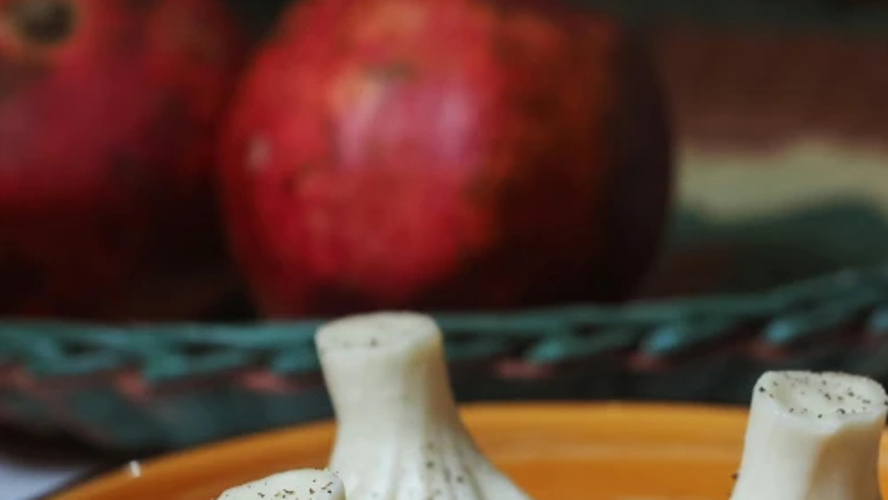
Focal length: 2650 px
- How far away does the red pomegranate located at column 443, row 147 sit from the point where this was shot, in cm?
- 55.0 cm.
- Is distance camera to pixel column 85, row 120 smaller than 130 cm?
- Yes.
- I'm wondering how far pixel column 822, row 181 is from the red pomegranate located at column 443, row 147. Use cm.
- 15.5 cm.
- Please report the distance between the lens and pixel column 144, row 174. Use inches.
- 23.0 in.
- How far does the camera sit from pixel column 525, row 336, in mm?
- 528 mm.
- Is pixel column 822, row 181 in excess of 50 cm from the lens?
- Yes.
